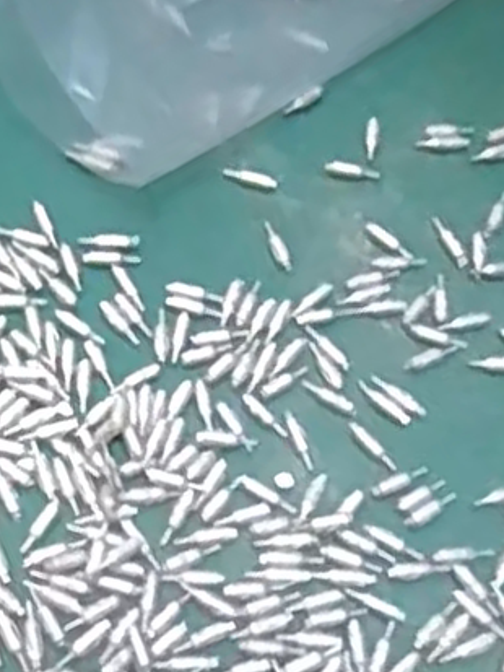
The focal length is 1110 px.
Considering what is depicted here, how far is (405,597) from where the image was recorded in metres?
0.358

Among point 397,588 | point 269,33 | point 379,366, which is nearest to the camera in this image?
point 397,588

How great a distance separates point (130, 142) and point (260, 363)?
0.098 metres

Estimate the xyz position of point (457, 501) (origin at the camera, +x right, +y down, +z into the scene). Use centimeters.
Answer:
(6.7, 5.5, 37.8)

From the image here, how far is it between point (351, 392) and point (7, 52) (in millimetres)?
183

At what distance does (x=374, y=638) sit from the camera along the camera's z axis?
348 mm

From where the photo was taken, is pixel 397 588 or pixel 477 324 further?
pixel 477 324

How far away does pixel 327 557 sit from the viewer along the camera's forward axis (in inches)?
14.10

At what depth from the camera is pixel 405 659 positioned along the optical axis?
347 mm

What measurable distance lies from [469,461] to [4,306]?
0.166 meters

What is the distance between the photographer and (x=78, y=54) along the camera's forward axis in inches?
15.18

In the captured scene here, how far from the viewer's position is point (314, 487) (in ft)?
1.213

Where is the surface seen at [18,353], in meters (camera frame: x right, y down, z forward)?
(-0.079, 0.006, 0.370)

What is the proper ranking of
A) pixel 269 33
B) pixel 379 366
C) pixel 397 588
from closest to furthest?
pixel 397 588 → pixel 379 366 → pixel 269 33

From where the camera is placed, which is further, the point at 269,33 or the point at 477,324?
the point at 269,33

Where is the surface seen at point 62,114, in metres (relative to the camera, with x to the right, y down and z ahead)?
(-0.072, -0.084, 0.417)

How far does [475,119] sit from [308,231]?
9.0cm

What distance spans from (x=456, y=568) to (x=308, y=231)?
0.435 feet

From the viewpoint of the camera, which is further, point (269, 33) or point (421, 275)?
point (269, 33)

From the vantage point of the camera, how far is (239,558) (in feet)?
1.159

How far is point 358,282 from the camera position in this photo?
1.350 feet

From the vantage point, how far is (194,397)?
14.79 inches

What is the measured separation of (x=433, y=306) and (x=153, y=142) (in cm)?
11.8
